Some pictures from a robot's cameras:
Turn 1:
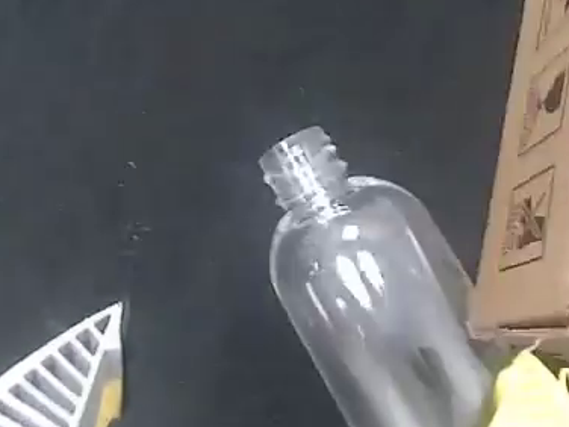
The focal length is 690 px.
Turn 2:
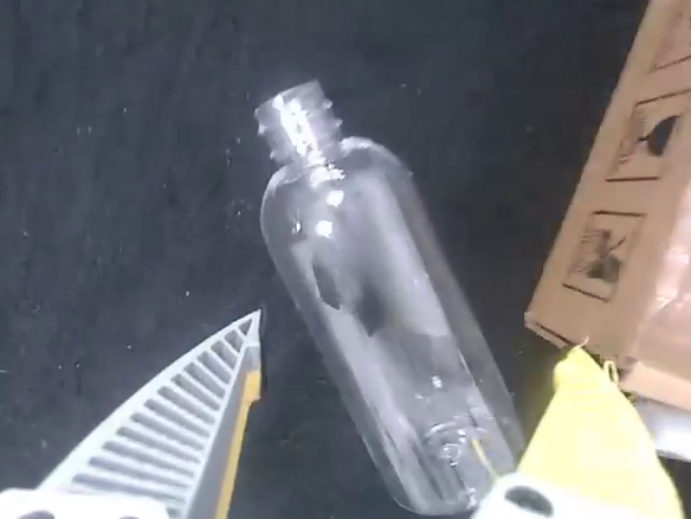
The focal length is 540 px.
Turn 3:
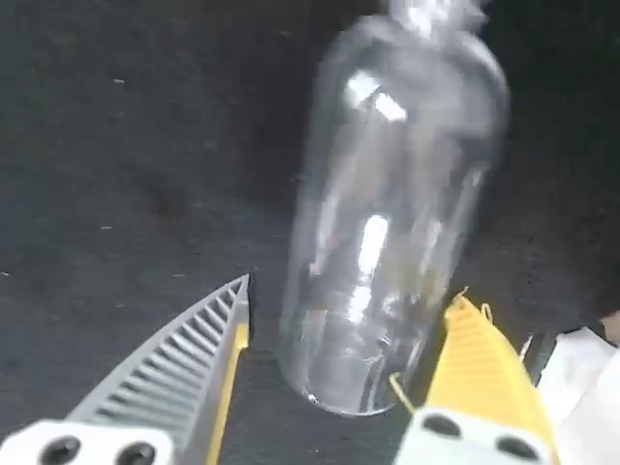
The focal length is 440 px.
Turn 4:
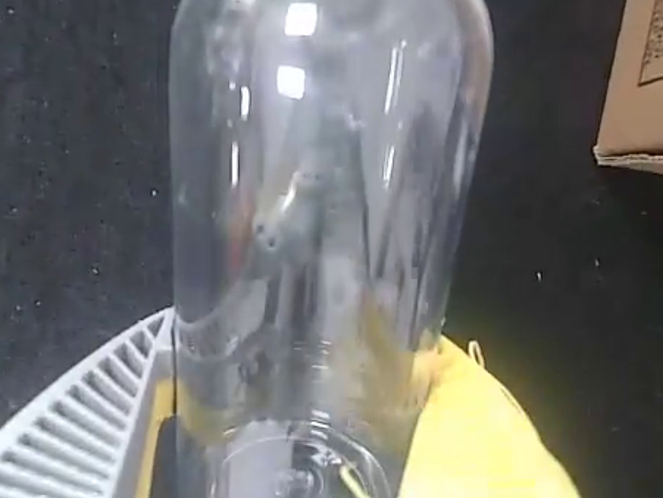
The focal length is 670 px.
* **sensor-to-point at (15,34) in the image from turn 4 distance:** 6.1 inches
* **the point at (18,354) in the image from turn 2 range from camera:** 6.3 inches
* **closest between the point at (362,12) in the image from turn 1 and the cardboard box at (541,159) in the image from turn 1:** the cardboard box at (541,159) in the image from turn 1
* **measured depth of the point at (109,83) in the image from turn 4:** 6.2 inches
